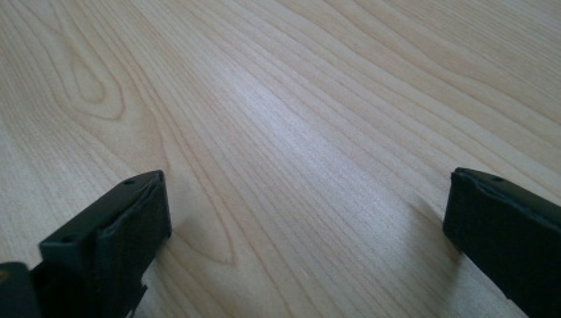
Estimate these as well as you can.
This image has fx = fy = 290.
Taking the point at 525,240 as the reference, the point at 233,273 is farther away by 30 mm.
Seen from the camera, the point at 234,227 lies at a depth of 97 mm.
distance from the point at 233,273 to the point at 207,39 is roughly 107 mm
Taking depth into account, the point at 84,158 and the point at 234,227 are 64 mm apart.
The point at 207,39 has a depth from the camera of 138 mm.
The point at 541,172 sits 107 mm from the camera.
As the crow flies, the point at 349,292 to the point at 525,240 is 48 mm.
